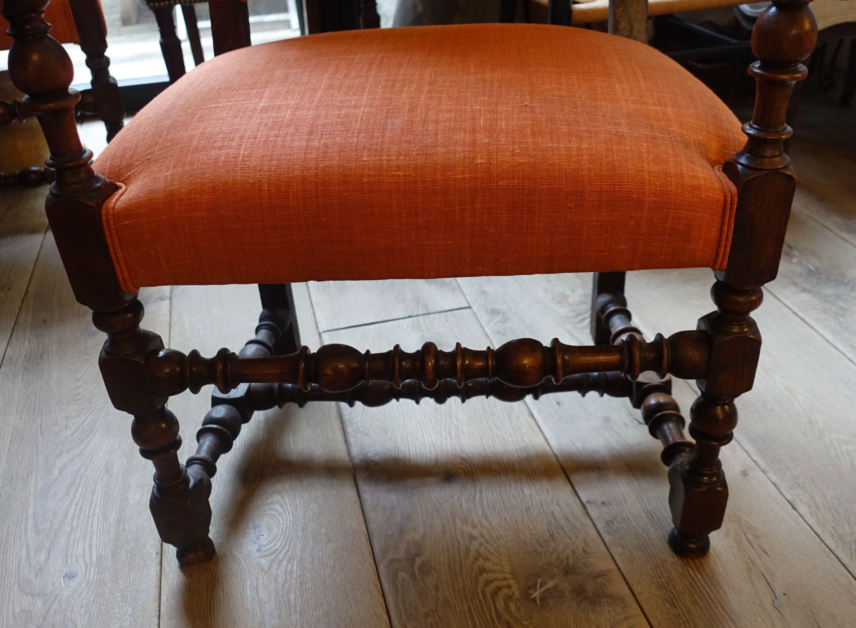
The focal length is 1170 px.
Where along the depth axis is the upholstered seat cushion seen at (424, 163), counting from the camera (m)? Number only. 0.994
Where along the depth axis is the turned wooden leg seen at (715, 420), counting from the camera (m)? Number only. 1.107
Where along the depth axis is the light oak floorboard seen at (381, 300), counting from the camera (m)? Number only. 1.661
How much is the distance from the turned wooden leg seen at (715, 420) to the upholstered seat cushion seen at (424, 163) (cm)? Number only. 37.5
